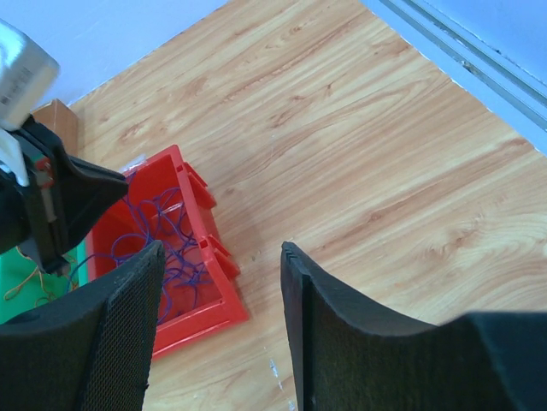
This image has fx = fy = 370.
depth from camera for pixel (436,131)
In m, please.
~0.376 m.
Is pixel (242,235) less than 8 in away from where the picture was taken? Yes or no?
No.
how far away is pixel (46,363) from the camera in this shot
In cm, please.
~5.1 cm.
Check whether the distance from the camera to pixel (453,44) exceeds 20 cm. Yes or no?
Yes.
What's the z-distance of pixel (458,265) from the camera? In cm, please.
~31.6 cm.
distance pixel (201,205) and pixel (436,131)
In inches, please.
~9.6 in.
